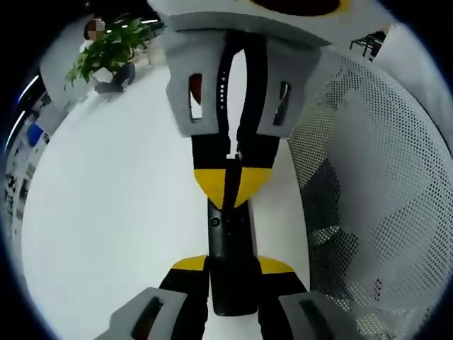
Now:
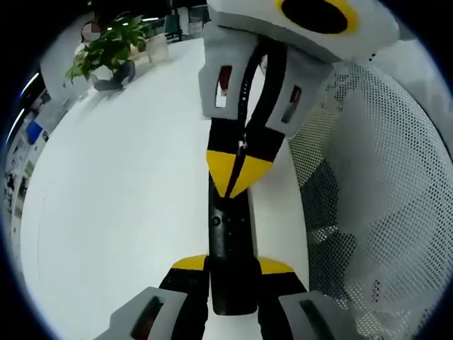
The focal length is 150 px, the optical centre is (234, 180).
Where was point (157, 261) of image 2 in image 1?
[157, 262]
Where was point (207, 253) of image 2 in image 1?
[207, 254]
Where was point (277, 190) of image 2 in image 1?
[277, 191]
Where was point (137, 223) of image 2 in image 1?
[138, 224]
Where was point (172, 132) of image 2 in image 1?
[172, 134]
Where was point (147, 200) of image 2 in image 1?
[147, 201]
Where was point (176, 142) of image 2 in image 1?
[176, 143]
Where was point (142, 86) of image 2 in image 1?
[142, 88]
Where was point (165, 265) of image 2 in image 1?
[165, 267]
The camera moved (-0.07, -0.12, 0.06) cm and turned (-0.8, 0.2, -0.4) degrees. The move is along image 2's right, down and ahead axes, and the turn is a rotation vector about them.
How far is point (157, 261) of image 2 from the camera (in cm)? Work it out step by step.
In image 1: (157, 262)
Lens distortion: too large to triangulate
Estimated depth ≈ 12.9 cm
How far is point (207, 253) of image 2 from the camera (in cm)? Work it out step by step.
In image 1: (207, 254)
Lens distortion: too large to triangulate
Estimated depth ≈ 13.6 cm
